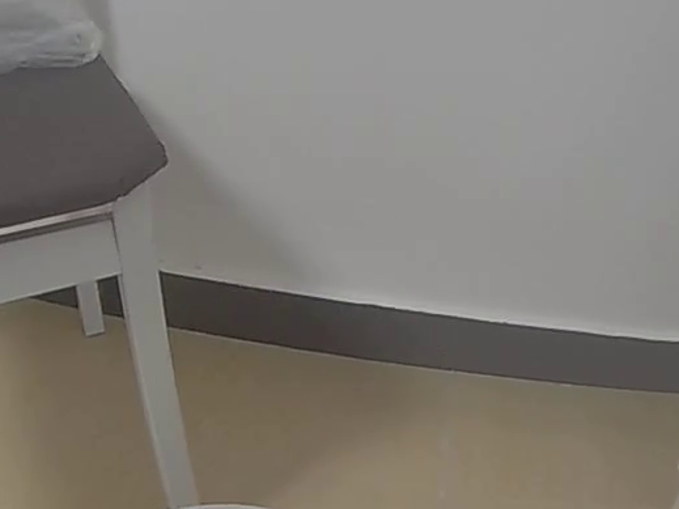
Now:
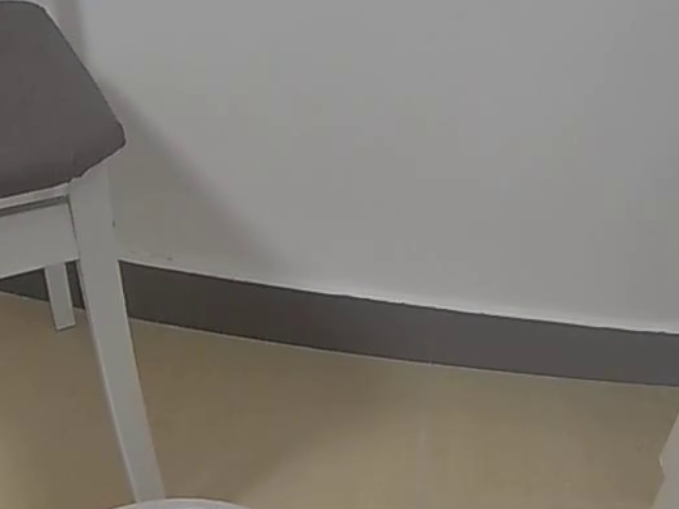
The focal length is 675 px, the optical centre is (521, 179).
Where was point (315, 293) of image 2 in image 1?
[342, 302]
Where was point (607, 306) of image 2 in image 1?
[628, 315]
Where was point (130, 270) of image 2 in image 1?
[170, 281]
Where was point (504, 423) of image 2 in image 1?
[527, 429]
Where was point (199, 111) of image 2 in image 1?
[229, 125]
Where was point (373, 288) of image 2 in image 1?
[399, 297]
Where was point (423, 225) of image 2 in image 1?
[448, 236]
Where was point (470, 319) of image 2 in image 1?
[493, 327]
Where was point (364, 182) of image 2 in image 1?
[391, 194]
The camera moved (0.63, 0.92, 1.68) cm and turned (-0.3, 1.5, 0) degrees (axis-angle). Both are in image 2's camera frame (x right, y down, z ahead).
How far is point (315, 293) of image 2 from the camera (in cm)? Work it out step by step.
Same point in image 1: (342, 302)
Lens distortion: small
With the camera's turn undone = (342, 302) rotated by (0.3, -1.5, 0) degrees = (323, 299)
Shift in x = 323 − 315 = 8 px, too small to triangulate
Depth ≈ 81.1 cm
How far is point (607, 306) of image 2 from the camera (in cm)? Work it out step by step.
Same point in image 1: (628, 315)
Lens distortion: small
With the camera's turn undone = (628, 315) rotated by (0.3, -1.5, 0) degrees = (610, 311)
Shift in y = 311 − 306 = 5 px, too small to triangulate
Depth ≈ 83.7 cm
